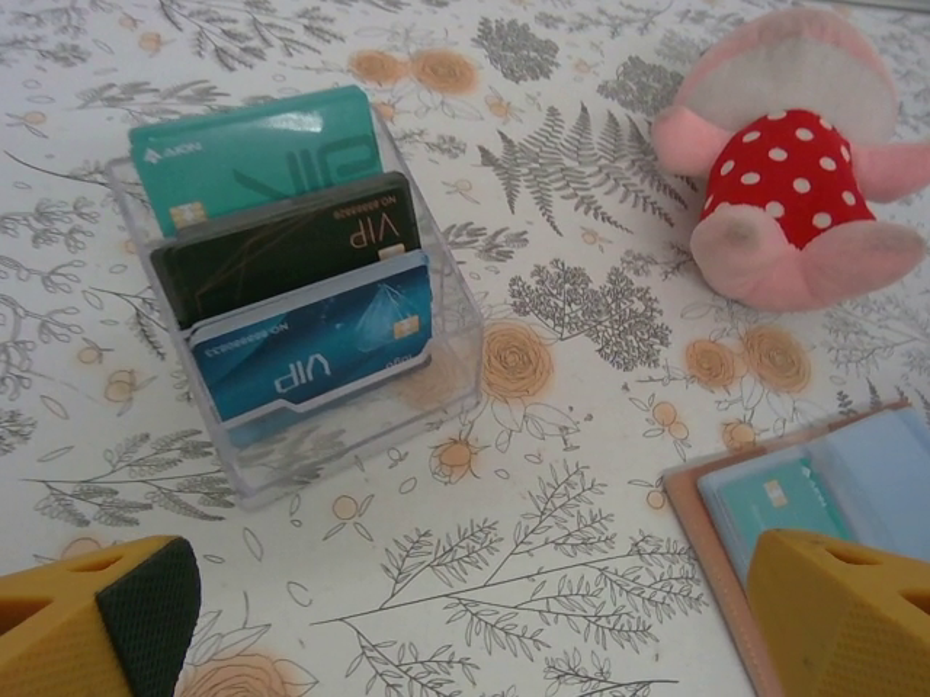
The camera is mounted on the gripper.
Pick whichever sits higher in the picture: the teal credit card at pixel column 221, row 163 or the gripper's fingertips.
the teal credit card at pixel column 221, row 163
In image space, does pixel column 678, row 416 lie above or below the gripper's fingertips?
above
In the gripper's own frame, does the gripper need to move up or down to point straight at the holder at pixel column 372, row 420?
down
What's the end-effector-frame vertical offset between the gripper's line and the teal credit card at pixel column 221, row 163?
4.5 cm up
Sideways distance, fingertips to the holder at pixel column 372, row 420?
3.8 cm to the left
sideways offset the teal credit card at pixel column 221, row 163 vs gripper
8.8 cm to the left
